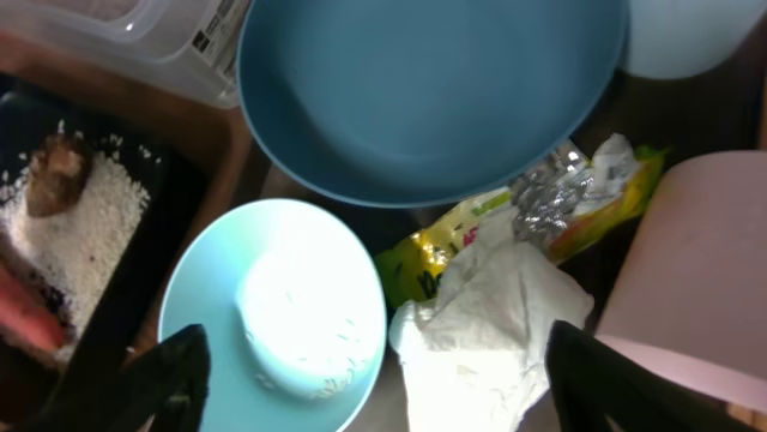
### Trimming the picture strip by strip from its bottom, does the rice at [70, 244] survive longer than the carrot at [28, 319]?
yes

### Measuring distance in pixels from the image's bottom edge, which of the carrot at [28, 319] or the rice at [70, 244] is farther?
the rice

